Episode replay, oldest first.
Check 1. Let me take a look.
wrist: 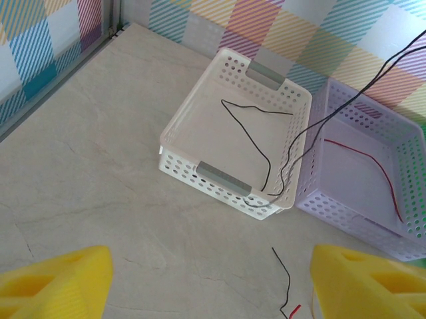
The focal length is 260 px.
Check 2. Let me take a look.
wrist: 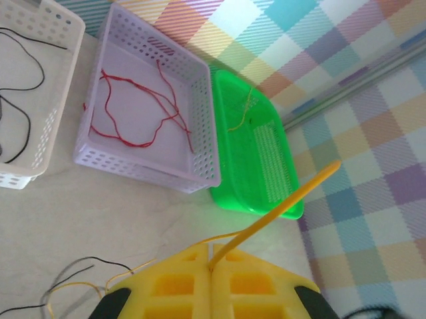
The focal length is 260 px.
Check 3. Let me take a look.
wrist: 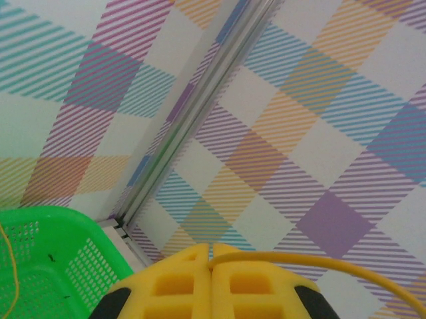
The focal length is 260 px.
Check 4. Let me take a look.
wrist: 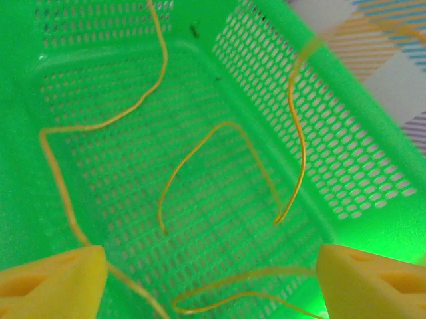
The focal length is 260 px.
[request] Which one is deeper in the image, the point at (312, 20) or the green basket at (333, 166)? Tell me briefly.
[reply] the point at (312, 20)
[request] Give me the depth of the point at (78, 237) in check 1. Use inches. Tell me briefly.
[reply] It's 13.1 inches away.
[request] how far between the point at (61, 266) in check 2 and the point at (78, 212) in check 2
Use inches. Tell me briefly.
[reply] The distance is about 3.0 inches.
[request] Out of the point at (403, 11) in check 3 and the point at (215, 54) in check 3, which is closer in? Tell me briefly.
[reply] the point at (403, 11) in check 3
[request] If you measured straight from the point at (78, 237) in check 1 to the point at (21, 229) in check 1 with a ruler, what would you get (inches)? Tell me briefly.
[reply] It comes to 2.6 inches.
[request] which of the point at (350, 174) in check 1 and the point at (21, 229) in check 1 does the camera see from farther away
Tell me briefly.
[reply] The point at (350, 174) in check 1.
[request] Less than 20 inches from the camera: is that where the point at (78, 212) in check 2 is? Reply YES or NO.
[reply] YES
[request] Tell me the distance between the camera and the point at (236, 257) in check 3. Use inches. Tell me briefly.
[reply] 2.9 inches from the camera.
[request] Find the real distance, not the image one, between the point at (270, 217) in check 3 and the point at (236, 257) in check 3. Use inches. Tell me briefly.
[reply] It comes to 17.2 inches.
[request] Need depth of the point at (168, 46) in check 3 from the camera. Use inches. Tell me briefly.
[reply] Somewhere near 15.6 inches.
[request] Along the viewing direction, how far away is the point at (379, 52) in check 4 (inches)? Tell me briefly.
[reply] Close to 14.9 inches.
